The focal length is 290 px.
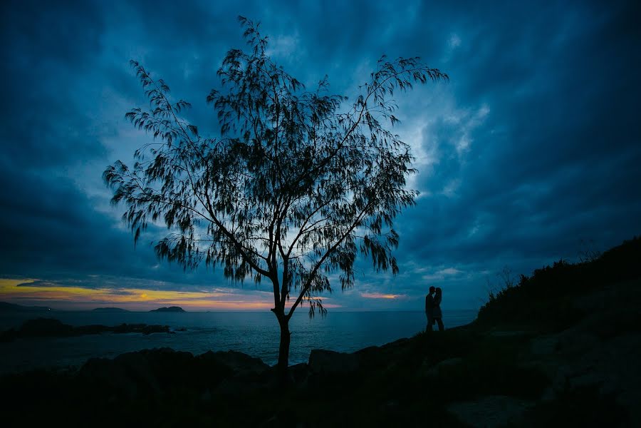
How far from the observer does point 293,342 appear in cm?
5075

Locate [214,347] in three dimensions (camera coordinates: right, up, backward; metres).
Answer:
(-15.73, -19.86, -43.50)

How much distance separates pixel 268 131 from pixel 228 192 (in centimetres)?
288

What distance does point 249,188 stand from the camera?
38.9 feet

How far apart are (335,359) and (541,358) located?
6598 millimetres

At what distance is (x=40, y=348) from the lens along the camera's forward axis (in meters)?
44.2

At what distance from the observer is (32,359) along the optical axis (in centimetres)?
3369

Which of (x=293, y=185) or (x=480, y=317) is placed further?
(x=480, y=317)

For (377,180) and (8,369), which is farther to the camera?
(8,369)

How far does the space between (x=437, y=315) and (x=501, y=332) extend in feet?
14.0

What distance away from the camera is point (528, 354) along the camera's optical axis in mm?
7160

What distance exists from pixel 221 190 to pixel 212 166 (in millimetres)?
959

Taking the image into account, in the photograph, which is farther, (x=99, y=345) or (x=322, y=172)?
(x=99, y=345)

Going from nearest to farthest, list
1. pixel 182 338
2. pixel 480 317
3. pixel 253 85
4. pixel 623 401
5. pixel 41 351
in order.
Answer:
pixel 623 401 → pixel 253 85 → pixel 480 317 → pixel 41 351 → pixel 182 338

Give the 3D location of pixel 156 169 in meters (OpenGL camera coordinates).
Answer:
(-6.15, 1.67, -10.96)

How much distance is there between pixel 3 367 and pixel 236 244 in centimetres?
3497

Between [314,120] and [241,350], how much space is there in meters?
36.7

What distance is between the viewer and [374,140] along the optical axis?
40.2ft

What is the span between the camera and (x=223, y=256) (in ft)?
38.5

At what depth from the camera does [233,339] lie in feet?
184

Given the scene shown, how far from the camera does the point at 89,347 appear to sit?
148 ft

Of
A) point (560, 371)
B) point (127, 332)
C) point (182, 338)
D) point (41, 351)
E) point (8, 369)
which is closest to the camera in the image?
point (560, 371)

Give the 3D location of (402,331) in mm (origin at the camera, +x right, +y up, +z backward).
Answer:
(19409, -27643, -69000)
